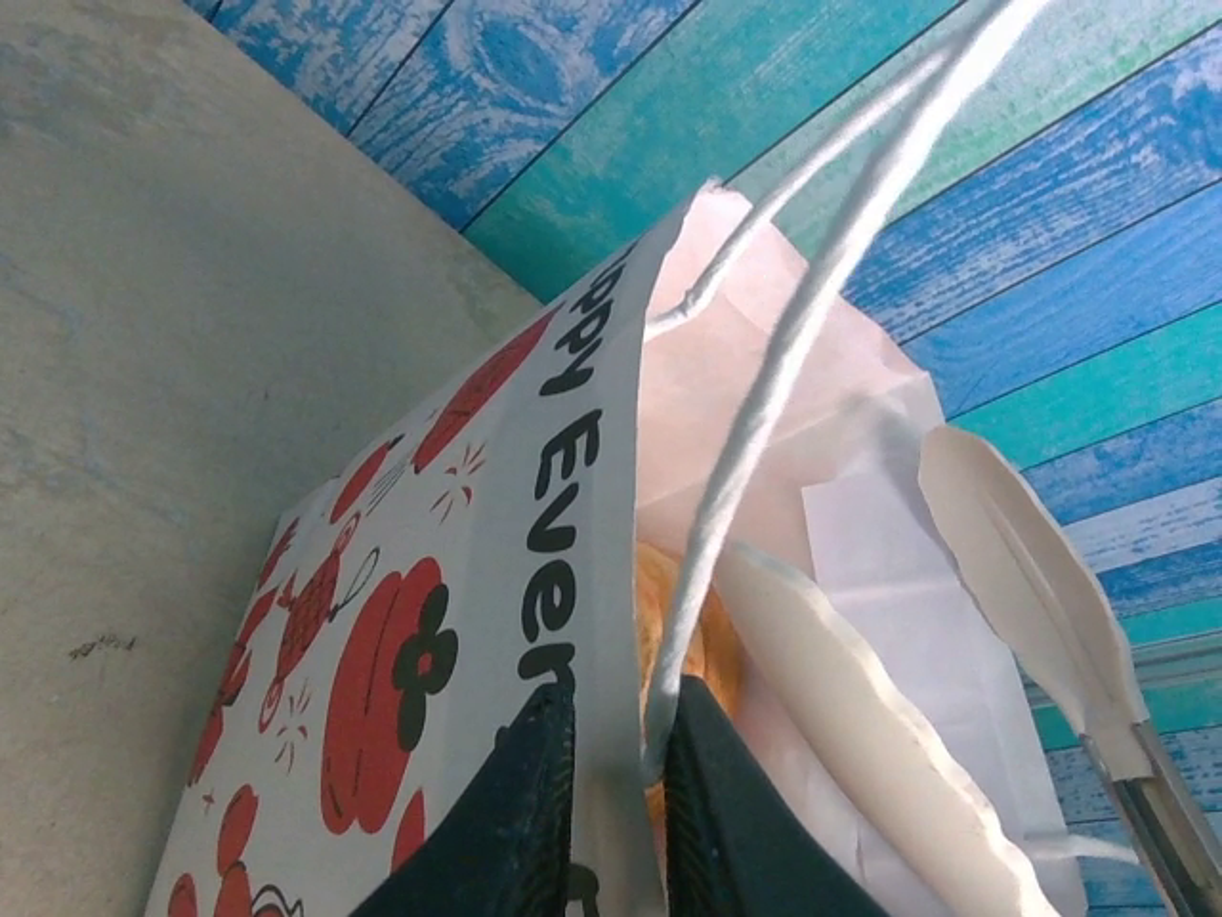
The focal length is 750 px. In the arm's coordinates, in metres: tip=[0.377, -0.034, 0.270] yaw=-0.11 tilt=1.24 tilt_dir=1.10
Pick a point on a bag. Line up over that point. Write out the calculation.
Bag: pixel (447, 577)
Where the gripper would land: (616, 719)
Error right in the picture ~ 0.005 m (measured in the arm's xy plane; from this camera angle, the point appears left of the landing spot)
Error up in the picture ~ 0.040 m
Picture right, in the arm's axes = (cos(yaw), sin(yaw)) = (cos(-0.11), sin(-0.11)) = (0.994, -0.110)
Picture up, in the arm's axes = (-sin(yaw), cos(yaw)) = (0.110, 0.994)
Move = error right * picture right + error up * picture up = 0.005 * (0.994, -0.110) + 0.040 * (0.110, 0.994) = (0.009, 0.039) m
New position = tip + move = (0.377, -0.034) + (0.009, 0.039) = (0.386, 0.005) m
Distance to move = sqrt(0.009**2 + 0.039**2) = 0.040 m
Lined up already (within 0.02 m)? 0.040 >= 0.02, so no
